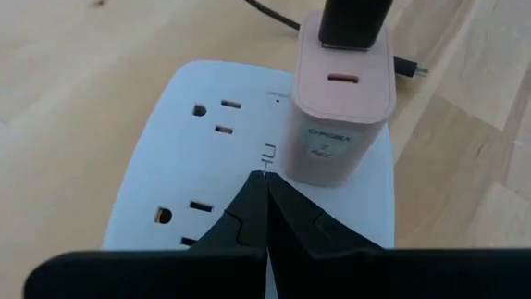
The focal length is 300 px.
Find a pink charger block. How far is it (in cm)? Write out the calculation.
Location: (342, 95)
Opposite edges: (292, 94), (392, 110)
Size in the image = sqrt((392 - 292)**2 + (110 - 94)**2) = 101 px
Physical size ~ 2.5 cm
Distance from the camera = focal length * physical size / size in the image = 300 * 2.5 / 101 = 7.4 cm
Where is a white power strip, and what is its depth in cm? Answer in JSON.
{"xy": [211, 138], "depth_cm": 11.4}
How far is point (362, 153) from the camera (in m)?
0.08
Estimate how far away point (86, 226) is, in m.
0.14
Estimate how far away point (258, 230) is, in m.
0.06
